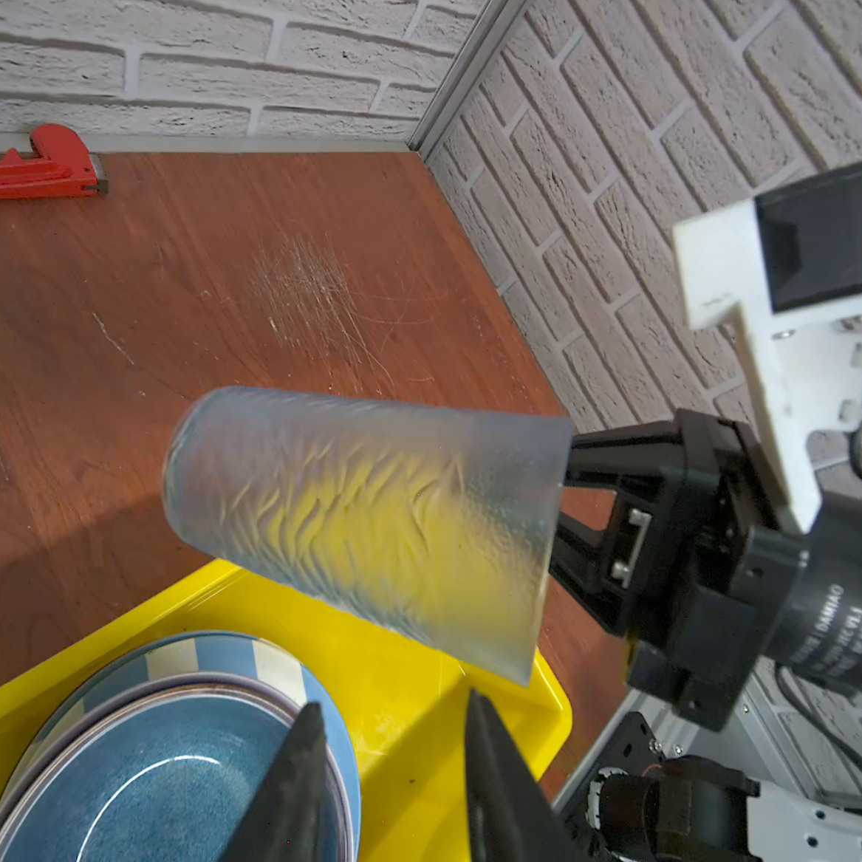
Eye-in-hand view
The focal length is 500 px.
What horizontal direction, left or right, takes the blue bowl at x=162, y=789 to the translucent blue-grey tumbler in this picture?
right
To come in line with the gripper, should the blue-white striped plate at x=209, y=650 be moved right or left in this photo?
right
Is the translucent blue-grey tumbler supposed to come closer to the camera or go farther from the camera to get to the blue bowl at x=162, y=789?
farther
depth relative to the camera, the blue-white striped plate at x=209, y=650 vs the translucent blue-grey tumbler: farther or closer?
farther
To get the blue bowl at x=162, y=789 to the blue-white striped plate at x=209, y=650, which way does it have to go in the frame: down or up?
up
